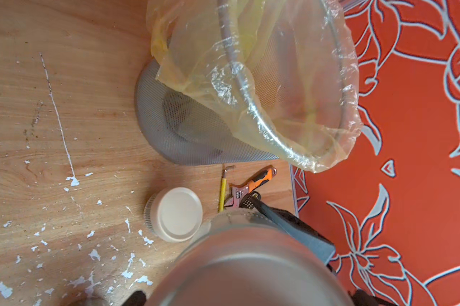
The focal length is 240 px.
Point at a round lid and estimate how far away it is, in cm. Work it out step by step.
Pixel: (178, 208)
Edge pixels: (150, 214), (202, 214)
Size in pixels = 202 − 150 = 52 px
Actual size ≈ 8.3 cm
Depth = focal length × actual size / size in pixels = 240 × 8.3 / 52 = 38.3 cm
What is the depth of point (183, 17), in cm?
22.8
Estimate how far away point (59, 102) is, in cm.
35.1
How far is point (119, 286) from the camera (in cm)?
38.2
